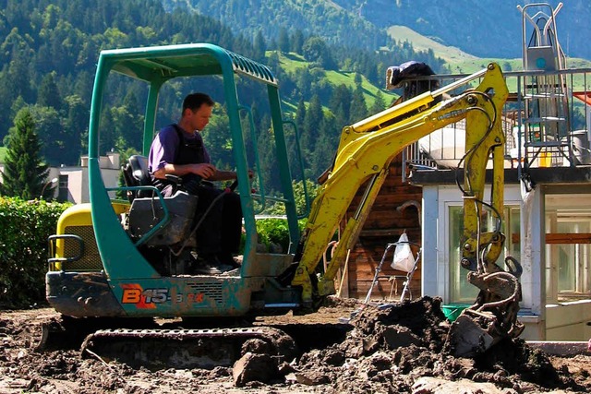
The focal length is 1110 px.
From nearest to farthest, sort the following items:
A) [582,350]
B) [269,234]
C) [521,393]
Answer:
[521,393], [582,350], [269,234]

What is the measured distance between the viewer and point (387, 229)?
3003cm

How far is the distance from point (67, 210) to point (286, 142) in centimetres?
250

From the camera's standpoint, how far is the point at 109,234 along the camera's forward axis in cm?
1066

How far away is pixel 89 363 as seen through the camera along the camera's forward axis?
1046cm

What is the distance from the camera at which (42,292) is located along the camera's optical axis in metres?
20.7

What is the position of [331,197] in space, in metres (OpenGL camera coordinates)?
(0.35, 0.00, -11.08)

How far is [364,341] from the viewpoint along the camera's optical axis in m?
10.0

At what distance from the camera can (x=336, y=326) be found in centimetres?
1117

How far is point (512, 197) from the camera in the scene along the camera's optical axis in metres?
15.2

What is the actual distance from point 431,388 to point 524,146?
6904mm

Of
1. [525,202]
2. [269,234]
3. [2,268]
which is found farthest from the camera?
[269,234]

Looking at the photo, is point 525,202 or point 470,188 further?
point 525,202

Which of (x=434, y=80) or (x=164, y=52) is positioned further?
(x=434, y=80)

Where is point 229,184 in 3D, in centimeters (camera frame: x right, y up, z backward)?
(-66, 13, -1117)

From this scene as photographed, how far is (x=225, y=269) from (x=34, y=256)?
1069 cm

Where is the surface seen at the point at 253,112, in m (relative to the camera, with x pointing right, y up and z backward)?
(-0.39, 0.78, -10.23)

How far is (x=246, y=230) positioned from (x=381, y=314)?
150cm

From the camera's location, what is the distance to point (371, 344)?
9922mm

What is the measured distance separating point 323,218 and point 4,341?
3.74m

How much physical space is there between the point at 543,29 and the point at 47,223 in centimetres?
1032

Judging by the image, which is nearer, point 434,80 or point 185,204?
point 185,204

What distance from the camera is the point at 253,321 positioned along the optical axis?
11.8 metres
